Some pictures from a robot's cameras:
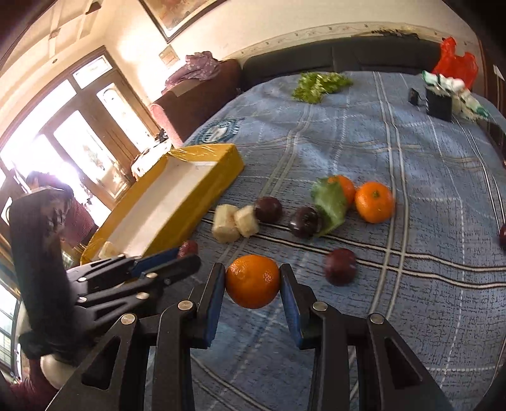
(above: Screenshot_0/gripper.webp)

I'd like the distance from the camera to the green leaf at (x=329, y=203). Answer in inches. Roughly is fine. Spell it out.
six inches

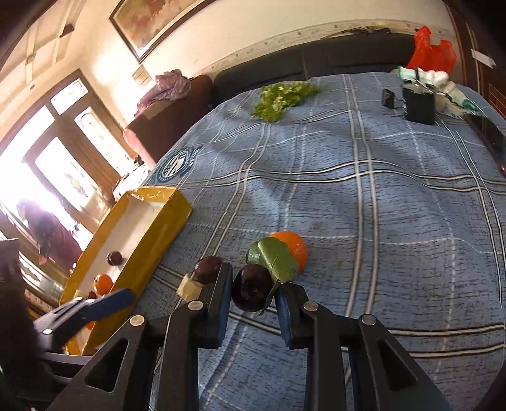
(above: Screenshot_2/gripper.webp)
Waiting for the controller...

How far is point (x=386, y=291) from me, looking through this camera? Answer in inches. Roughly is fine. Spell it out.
four inches

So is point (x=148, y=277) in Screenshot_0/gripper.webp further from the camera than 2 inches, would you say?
yes

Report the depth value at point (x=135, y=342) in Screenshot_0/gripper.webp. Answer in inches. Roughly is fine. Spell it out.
two inches

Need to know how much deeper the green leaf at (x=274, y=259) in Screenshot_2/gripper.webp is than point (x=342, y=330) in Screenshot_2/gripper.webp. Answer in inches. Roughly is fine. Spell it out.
two inches

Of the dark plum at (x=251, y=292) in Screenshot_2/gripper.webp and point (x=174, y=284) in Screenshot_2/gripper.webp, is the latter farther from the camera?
yes

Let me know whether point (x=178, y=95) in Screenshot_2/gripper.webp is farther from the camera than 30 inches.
yes

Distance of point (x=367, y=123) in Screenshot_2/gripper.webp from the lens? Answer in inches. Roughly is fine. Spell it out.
eight inches

